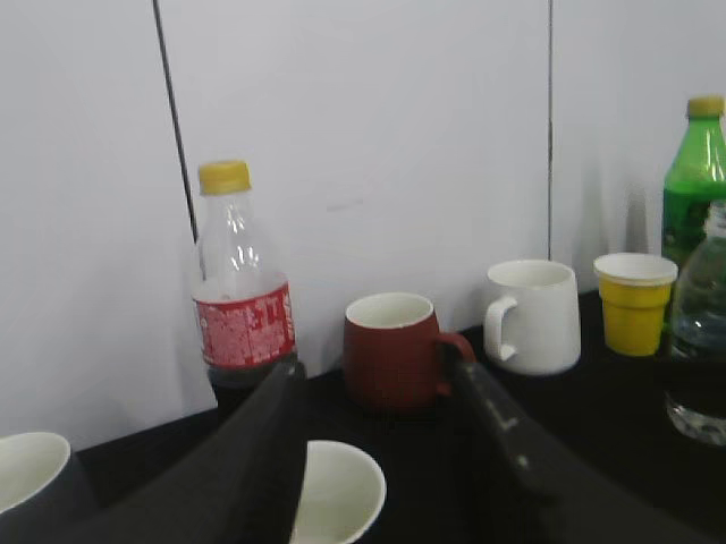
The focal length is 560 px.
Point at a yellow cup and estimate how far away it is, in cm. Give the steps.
Location: (635, 300)
Edges: (635, 253), (635, 356)
Size in pixels = 356 - 253 = 103 px
Physical size ≈ 10.5 cm
Depth = focal length * physical size / size in pixels = 560 * 10.5 / 103 = 57.1 cm
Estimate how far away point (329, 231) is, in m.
0.527
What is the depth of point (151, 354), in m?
0.464
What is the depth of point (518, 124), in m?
0.608
